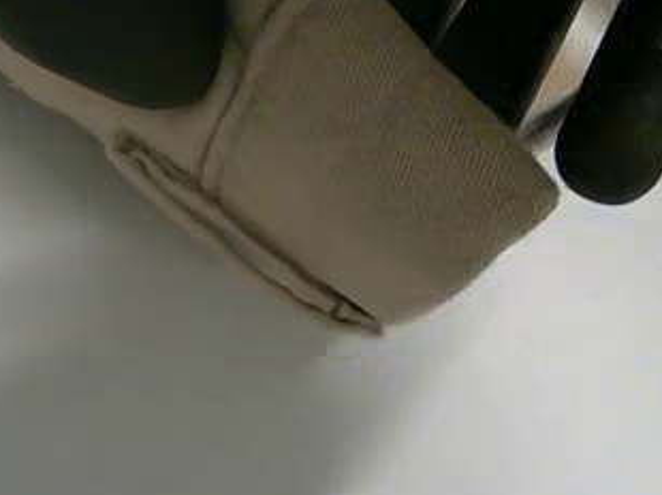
how about the surface at (545, 333), is it farther than 46cm from the camera
(Y/N)
=> N.
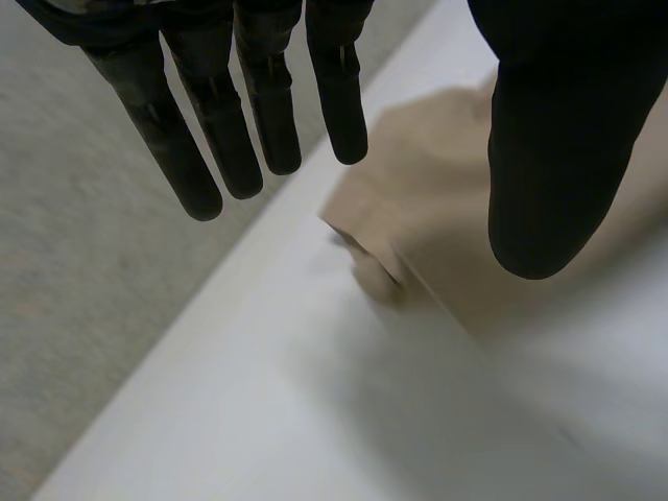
how about the surface at (26, 476), is it farther than 80cm from the camera
(Y/N)
=> N.
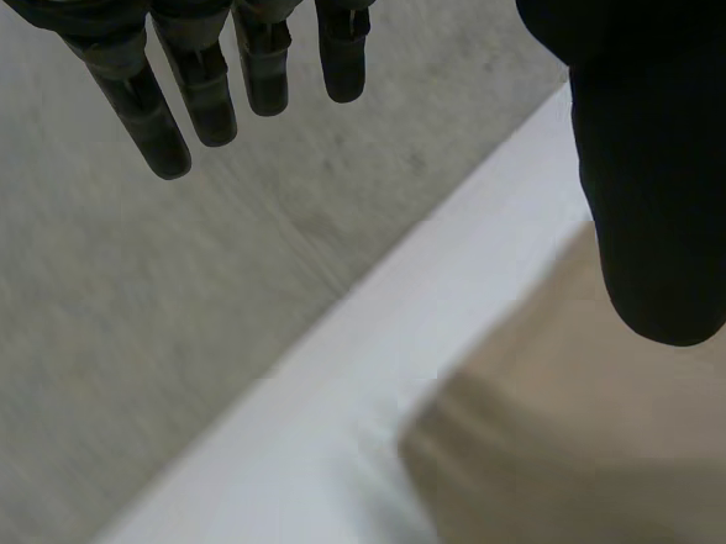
how about the surface at (546, 62), is it farther than 30cm from the camera
(Y/N)
=> Y.
